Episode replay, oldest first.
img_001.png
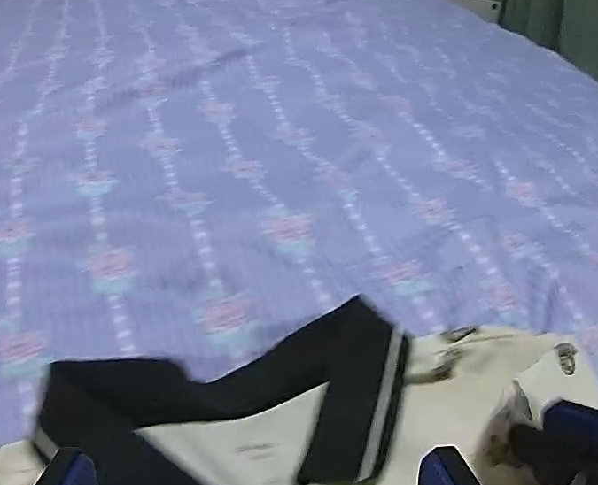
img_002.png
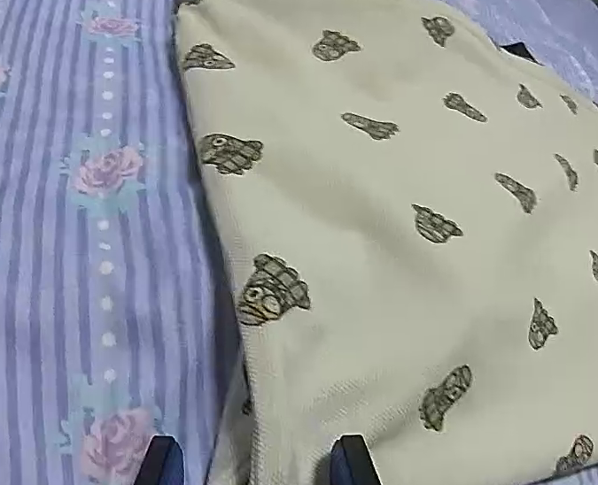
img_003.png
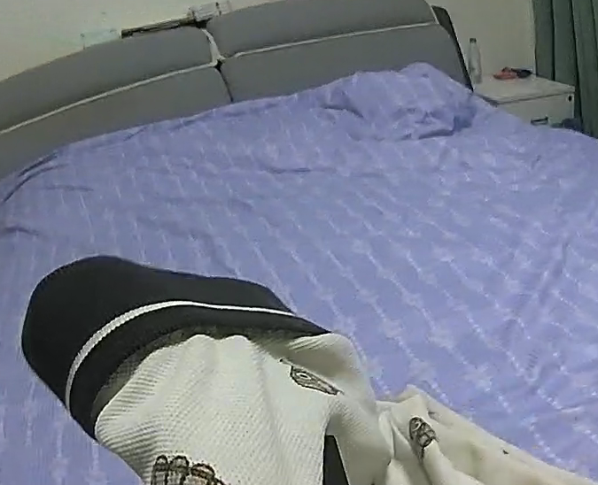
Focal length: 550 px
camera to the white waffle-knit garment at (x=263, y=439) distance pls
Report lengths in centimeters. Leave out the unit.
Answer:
9.8
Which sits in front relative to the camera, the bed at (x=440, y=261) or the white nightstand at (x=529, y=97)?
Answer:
bed
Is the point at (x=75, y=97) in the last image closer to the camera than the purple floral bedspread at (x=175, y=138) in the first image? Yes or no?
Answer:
No.
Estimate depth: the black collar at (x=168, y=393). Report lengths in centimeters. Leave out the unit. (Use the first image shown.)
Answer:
21.1
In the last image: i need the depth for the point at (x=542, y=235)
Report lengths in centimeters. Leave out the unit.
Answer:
87.1
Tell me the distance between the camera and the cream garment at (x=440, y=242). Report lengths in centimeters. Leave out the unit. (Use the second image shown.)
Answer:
16.2
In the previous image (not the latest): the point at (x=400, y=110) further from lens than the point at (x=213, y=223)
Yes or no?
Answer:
Yes.
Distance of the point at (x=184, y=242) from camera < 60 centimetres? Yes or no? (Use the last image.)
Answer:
No.
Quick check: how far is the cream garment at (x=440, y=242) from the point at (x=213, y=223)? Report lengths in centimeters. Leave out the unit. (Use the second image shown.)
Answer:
6.8
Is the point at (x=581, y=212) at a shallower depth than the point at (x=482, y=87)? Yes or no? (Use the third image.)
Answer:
Yes.
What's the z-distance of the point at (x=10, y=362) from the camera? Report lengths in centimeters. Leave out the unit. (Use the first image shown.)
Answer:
22.0
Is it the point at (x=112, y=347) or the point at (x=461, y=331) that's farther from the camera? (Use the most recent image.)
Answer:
point at (x=461, y=331)
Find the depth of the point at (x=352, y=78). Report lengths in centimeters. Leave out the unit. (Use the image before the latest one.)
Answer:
22.3
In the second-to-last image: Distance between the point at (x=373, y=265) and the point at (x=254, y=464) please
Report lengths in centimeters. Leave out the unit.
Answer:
6.7
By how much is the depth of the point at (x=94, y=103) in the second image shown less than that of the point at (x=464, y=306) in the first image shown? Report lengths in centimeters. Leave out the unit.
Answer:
10.8
